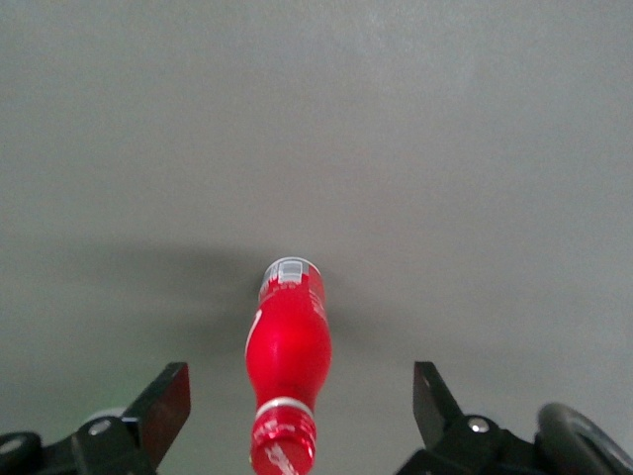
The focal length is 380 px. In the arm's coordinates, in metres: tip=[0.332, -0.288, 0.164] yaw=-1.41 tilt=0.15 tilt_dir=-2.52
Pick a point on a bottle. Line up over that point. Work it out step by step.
Bottle: at (289, 343)
Where the gripper would land: (296, 249)
Offset right in the picture ≈ -0.004 m
Offset up in the picture ≈ -0.013 m
Picture right, in the arm's axes = (cos(yaw), sin(yaw)) = (cos(-1.41), sin(-1.41)) = (0.160, -0.987)
Picture up, in the arm's axes = (-sin(yaw), cos(yaw)) = (0.987, 0.160)
Move = offset right × picture right + offset up × picture up = -0.004 × (0.160, -0.987) + (-0.013) × (0.987, 0.160) = (-0.013, 0.002) m
Goal = tip + move = (0.332, -0.288) + (-0.013, 0.002) = (0.319, -0.286) m
Distance to move = √((-0.013)² + 0.002²) = 0.013 m
Lined up to begin with (within 0.02 m)? 0.013 < 0.02, so yes
